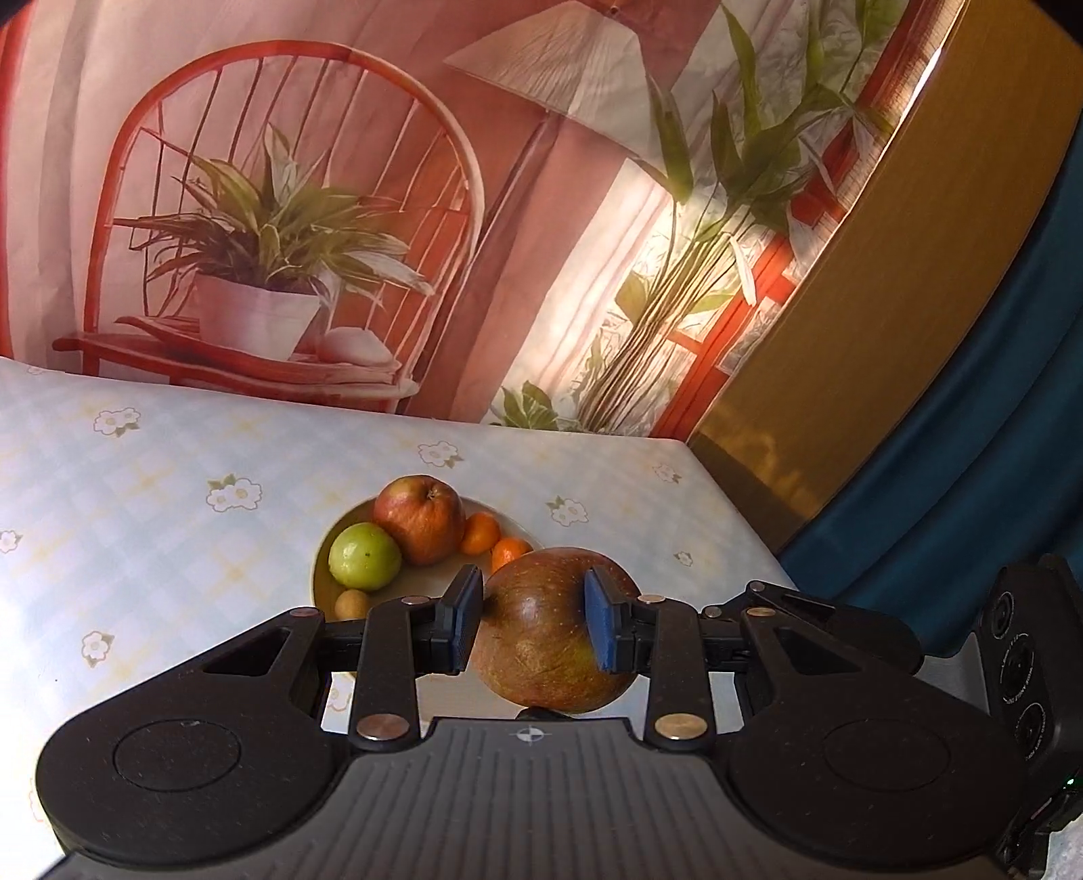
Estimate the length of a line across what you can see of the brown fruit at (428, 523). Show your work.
Physical span ~ 6.8 cm
Opposite edges: (392, 481), (454, 552)
Span in pixels = sqrt((454 - 392)**2 + (552 - 481)**2) = 94 px
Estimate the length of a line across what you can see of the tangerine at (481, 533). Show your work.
Physical span ~ 3.4 cm
Opposite edges: (477, 554), (487, 512)
Span in pixels = sqrt((487 - 477)**2 + (554 - 512)**2) = 43 px
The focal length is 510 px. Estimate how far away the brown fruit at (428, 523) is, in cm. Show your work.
Depth = focal length * physical span / span in pixels = 510 * 6.8 / 94 = 36.9 cm
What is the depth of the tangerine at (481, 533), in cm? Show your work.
Depth = focal length * physical span / span in pixels = 510 * 3.4 / 43 = 40.3 cm
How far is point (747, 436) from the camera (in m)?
0.853
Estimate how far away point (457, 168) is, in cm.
43.3
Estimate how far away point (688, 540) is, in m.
0.552
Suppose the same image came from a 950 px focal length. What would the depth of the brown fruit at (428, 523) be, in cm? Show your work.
Depth = focal length * physical span / span in pixels = 950 * 6.8 / 94 = 68.7 cm
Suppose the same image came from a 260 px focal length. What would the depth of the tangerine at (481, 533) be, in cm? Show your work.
Depth = focal length * physical span / span in pixels = 260 * 3.4 / 43 = 20.6 cm
